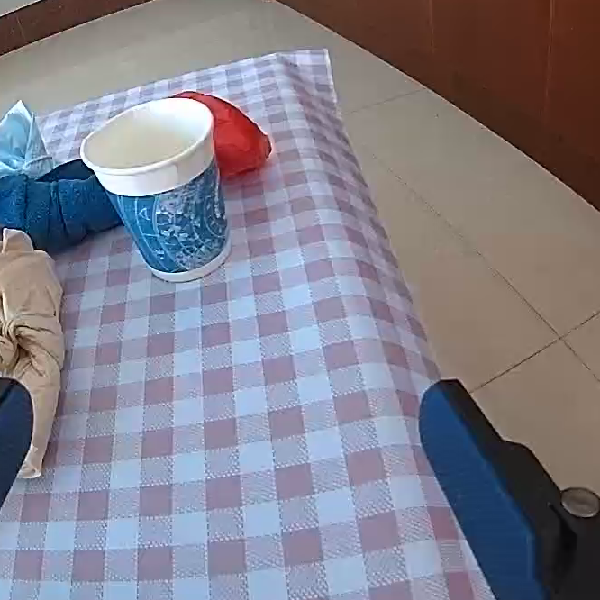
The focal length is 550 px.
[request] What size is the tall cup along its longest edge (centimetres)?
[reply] Approx. 10.1 cm.
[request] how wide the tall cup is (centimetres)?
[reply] Approx. 5.7 cm.
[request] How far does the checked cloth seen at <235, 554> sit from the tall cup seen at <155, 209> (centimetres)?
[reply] Approx. 16.5 cm.
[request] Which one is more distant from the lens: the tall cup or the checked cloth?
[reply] The tall cup.
